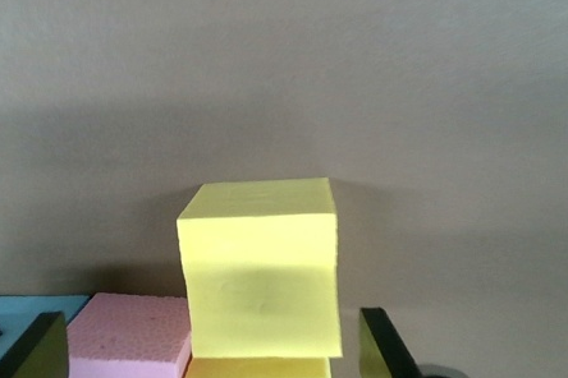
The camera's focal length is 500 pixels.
Could you check if the yellow block at <259, 239> is to the left or right of the blue block at <14, 314> in this image?
right

Relative to the yellow block at <259, 239>, which way is the pink block at <131, 347> in the photo: right or left?
left

Answer up or down. In the frame, which way is the blue block at <14, 314> from the yellow block at <259, 239>?
down

The yellow block at <259, 239> won't move. To reach it, does the pink block at <131, 347> go up or down in the image?
up

